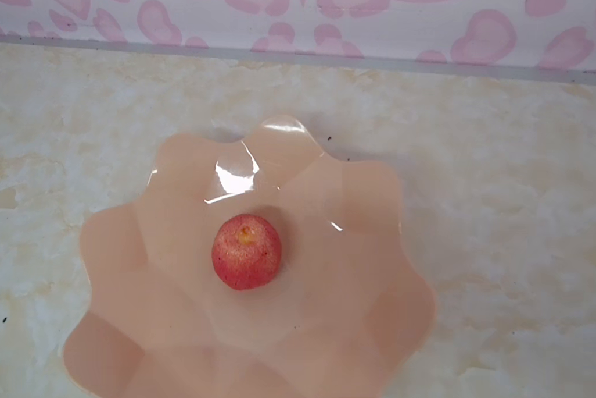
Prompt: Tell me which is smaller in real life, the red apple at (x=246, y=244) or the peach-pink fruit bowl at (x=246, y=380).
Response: red apple

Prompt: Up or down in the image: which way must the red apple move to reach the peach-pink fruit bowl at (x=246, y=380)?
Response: down

